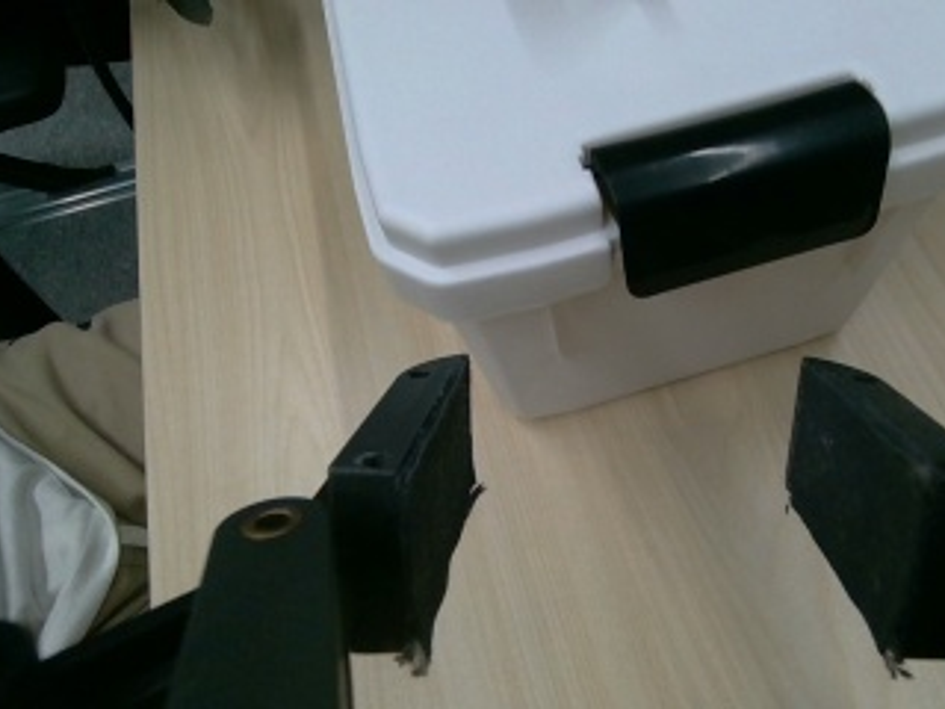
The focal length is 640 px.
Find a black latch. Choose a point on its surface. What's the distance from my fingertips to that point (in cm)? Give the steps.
Where the fingertips would meet: pixel (619, 392), depth ≈ 11.2 cm
Black latch: pixel (736, 190), depth ≈ 14.5 cm
Forward = object depth - fingertip depth = 14.5 - 11.2 = 3.3 cm
Right of the fingertips ≈ 2.9 cm
Down from the fingertips ≈ -4.3 cm
Distance = √(forward² + right² + down²) = √(3.3² + 2.9² + (-4.3)²) = 6.1 cm
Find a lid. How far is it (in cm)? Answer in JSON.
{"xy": [488, 84], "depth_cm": 15.9}
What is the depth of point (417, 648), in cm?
7.5
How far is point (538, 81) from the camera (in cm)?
15.8
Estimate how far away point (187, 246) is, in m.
0.332
